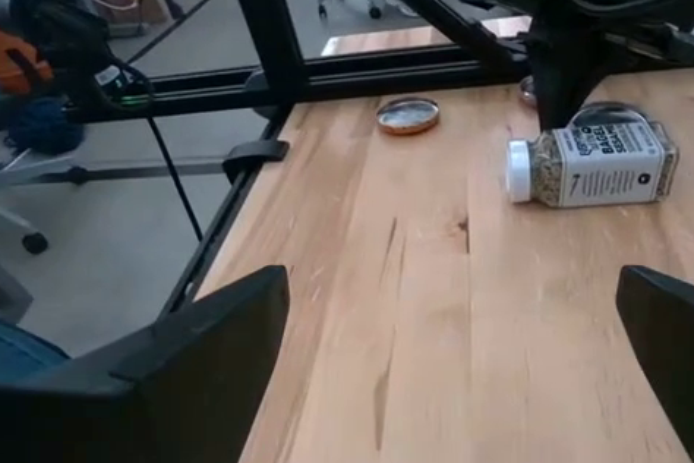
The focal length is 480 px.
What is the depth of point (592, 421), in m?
0.223
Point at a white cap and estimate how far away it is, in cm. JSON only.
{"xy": [520, 158], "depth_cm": 32.7}
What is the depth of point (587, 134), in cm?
32.2
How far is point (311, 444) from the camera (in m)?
0.234
